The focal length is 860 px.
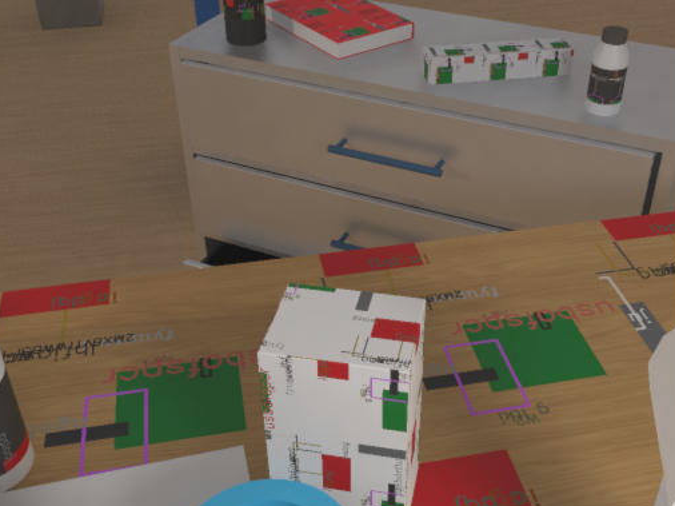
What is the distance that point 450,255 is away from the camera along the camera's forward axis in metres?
0.818

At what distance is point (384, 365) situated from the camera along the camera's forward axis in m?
0.470

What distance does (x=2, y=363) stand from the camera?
1.871 ft

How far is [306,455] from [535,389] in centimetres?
22.7

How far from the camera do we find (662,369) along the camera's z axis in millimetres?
403

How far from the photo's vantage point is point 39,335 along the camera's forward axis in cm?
73.6

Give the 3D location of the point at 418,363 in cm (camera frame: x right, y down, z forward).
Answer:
(4.8, 6.6, 51.4)

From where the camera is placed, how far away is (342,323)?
1.641 ft

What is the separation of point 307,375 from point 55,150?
245.5cm

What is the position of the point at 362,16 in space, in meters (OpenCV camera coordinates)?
(0.037, -0.354, 1.300)

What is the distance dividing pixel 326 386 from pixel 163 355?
0.866ft

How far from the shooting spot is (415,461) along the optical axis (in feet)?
1.892

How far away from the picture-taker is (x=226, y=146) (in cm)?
132.7

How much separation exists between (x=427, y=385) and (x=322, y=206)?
2.162ft
